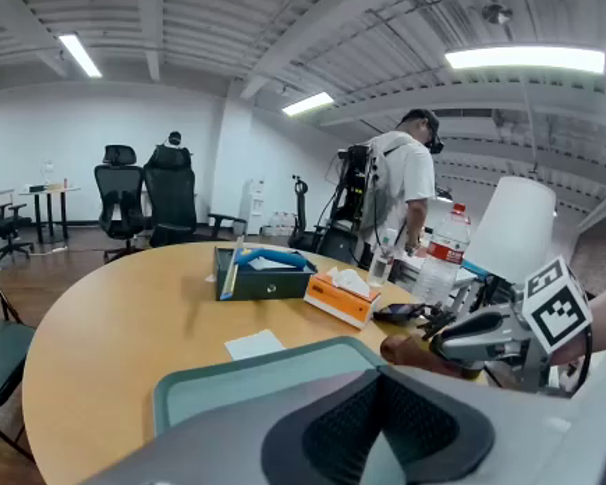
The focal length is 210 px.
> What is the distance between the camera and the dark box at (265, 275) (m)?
0.46m
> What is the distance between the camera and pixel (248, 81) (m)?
3.19m
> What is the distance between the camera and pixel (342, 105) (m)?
3.90m
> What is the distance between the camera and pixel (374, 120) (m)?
4.08m
